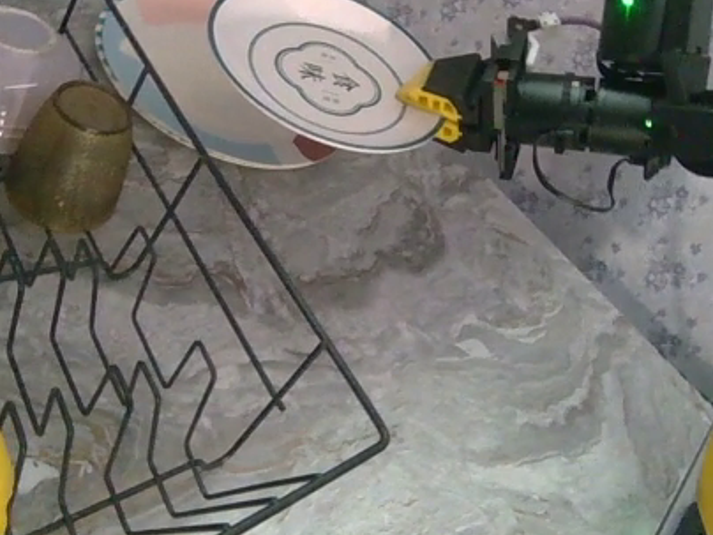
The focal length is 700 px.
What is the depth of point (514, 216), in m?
0.783
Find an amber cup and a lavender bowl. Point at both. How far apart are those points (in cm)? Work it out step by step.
Amber cup: pixel (66, 173), depth ≈ 42.2 cm
Lavender bowl: pixel (7, 46), depth ≈ 44.9 cm
Difference in the image plane ≈ 9.8 cm
Depth difference = 44.9 − 42.2 = 2.7 cm
Straight-line distance = √(difference in the image plane² + depth difference²) = √(9.8² + 2.7²) = 10.2 cm
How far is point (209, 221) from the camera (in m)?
0.556
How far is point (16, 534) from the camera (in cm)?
34.3
